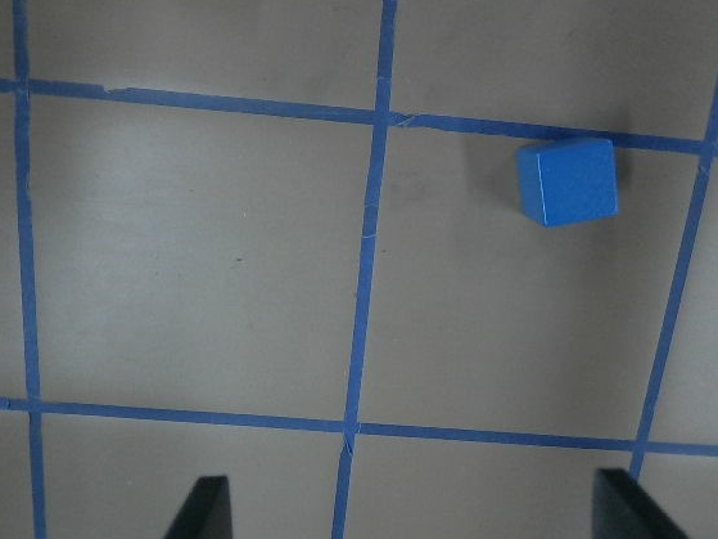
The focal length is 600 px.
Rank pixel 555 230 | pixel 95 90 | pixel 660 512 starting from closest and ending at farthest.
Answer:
pixel 660 512
pixel 95 90
pixel 555 230

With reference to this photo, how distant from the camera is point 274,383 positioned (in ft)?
1.521

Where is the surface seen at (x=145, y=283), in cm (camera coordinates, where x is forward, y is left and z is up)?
(44.2, 15.7, -1.0)

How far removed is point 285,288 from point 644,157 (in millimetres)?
277

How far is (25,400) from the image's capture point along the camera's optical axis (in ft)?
1.517

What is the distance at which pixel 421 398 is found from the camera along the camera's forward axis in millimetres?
470

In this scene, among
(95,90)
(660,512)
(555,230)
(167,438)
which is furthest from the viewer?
(167,438)

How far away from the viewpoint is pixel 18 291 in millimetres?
441

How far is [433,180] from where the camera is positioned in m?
0.428

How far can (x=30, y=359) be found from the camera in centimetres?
45.4

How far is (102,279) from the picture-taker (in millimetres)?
441

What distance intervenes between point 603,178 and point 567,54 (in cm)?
9.5

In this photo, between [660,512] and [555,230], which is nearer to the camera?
[660,512]

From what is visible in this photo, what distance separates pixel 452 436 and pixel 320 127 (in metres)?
0.262

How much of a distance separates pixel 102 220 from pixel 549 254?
327 millimetres

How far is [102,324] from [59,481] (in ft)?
0.463

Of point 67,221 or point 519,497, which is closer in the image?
point 67,221

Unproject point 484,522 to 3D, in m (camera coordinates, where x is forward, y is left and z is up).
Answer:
(0.499, -0.105, -0.212)

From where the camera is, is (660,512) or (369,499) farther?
(369,499)

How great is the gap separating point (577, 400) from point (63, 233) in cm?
41.0

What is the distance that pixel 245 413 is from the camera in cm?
46.9

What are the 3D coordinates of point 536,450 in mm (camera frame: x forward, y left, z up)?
(483, -144, -147)

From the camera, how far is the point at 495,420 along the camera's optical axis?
47.6 centimetres
